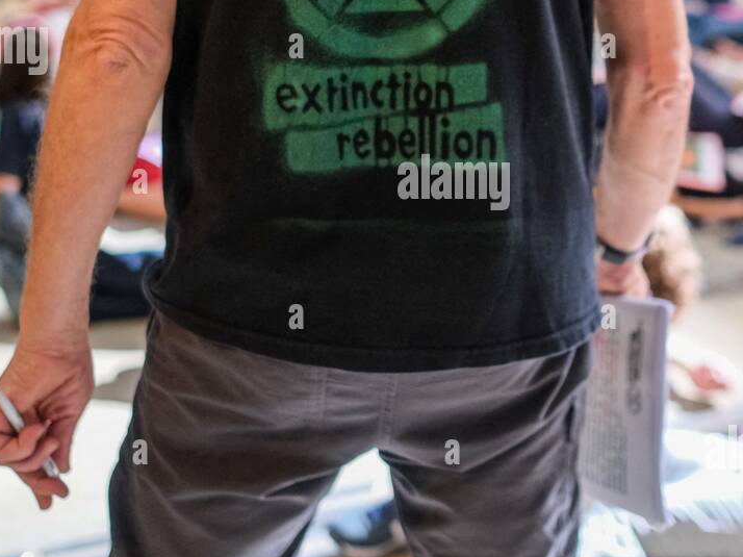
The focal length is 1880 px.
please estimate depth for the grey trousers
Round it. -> 2.0 meters
